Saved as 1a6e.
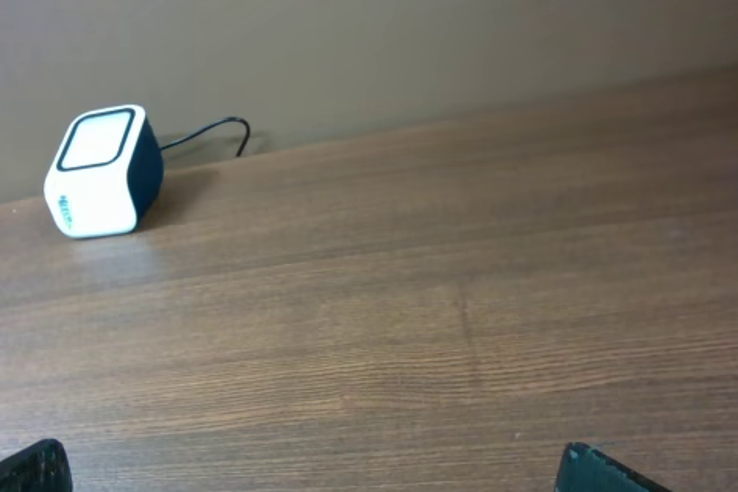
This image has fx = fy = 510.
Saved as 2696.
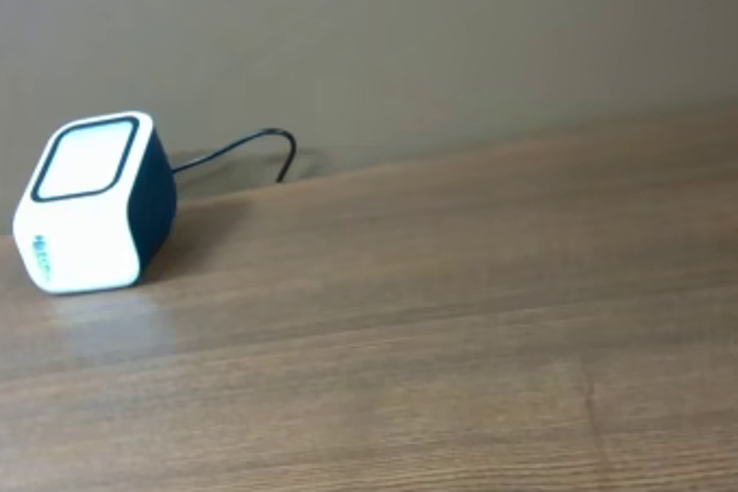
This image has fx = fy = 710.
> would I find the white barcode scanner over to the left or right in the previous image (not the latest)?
Left
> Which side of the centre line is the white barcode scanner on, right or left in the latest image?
Left
